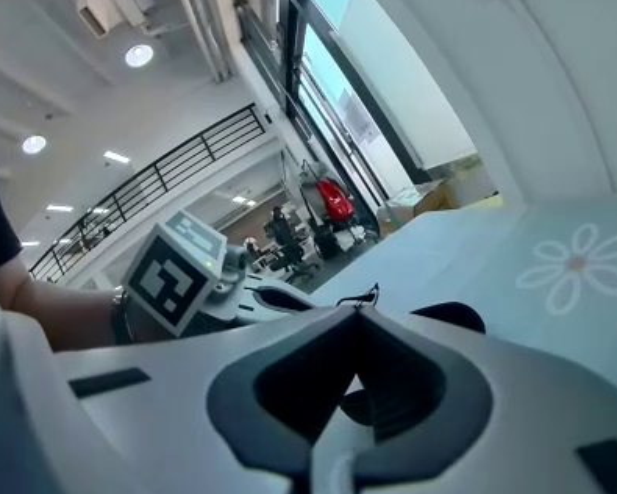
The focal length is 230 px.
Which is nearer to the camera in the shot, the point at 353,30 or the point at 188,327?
the point at 188,327

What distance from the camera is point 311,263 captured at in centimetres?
388.9

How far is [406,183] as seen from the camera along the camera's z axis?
1.819m

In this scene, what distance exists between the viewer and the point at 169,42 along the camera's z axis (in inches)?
133.72

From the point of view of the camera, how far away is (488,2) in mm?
258

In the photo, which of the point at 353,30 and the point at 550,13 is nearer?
the point at 550,13

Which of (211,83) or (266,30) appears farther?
(211,83)

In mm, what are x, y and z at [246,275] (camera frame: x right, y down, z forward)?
(-67, 31, 261)

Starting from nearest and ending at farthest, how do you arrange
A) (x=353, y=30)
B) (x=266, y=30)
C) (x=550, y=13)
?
1. (x=550, y=13)
2. (x=353, y=30)
3. (x=266, y=30)

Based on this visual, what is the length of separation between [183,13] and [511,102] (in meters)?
5.258

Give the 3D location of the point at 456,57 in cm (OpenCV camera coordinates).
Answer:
(41.4, -54.5, 45.1)

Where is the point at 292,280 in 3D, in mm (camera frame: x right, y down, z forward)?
(-252, 536, 3883)

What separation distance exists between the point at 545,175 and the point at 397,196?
3.322ft

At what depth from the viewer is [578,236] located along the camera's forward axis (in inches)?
7.48

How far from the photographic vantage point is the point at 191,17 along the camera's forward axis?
2.760 m

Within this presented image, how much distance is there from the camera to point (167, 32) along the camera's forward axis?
3107 mm

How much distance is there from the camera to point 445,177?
1523 millimetres

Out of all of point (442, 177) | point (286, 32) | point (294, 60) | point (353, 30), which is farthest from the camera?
point (294, 60)

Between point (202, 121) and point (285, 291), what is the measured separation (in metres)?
5.349

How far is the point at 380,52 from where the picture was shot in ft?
3.601

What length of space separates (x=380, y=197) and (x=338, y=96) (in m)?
1.157

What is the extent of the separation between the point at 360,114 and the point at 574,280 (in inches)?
78.05

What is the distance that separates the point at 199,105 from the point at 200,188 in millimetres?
1746
